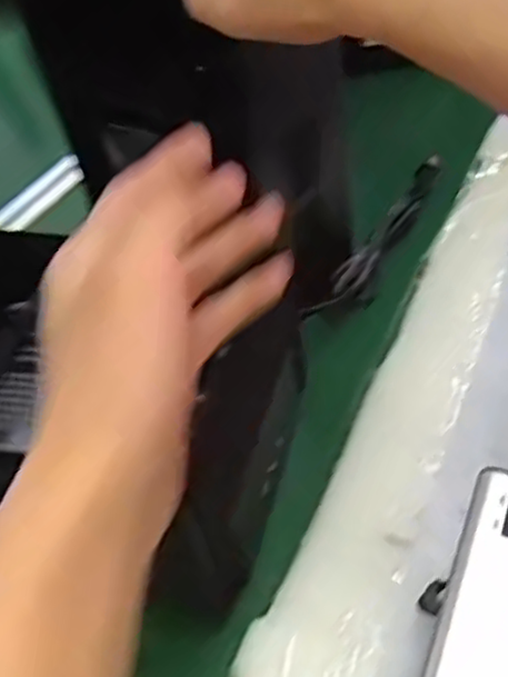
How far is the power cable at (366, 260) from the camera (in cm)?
64.8
